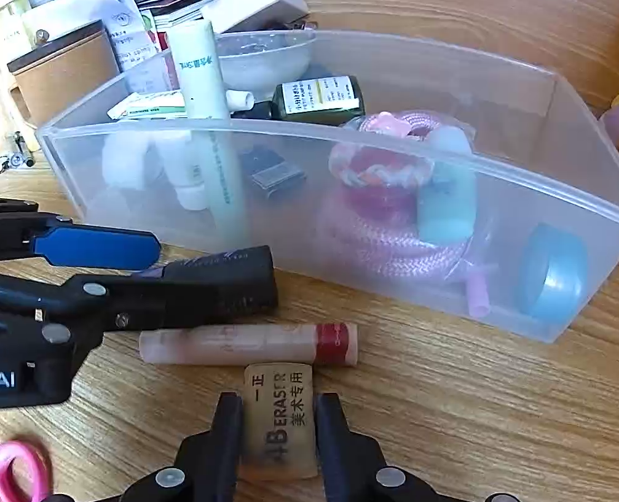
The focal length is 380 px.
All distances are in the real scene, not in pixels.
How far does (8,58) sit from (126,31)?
12.9 centimetres

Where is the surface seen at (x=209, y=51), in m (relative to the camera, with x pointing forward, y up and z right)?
(0.112, 0.068, -0.031)

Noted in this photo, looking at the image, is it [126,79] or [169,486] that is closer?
[169,486]

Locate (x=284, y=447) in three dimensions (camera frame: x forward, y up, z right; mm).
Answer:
(105, -59, -7)

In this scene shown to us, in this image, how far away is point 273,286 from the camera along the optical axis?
0.471ft

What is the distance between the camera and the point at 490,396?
0.123 metres

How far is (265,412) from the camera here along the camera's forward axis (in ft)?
0.371

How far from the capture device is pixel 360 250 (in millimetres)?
144

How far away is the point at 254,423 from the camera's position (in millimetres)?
111

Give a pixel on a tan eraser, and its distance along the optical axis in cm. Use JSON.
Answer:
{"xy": [279, 421], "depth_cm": 11.1}

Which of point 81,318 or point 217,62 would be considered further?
point 217,62

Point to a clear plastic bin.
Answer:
[406, 151]

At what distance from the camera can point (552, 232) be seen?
0.102 meters

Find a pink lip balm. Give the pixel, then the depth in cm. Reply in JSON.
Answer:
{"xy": [246, 345], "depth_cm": 12.9}

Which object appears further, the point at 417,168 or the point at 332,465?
the point at 417,168

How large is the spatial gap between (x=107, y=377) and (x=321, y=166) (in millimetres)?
119

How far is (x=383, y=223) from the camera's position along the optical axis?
0.129 metres

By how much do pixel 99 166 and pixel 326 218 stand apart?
0.108 m

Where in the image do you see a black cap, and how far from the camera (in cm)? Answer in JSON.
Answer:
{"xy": [221, 280], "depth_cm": 13.8}

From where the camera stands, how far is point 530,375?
127 millimetres

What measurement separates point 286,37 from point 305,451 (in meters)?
0.248
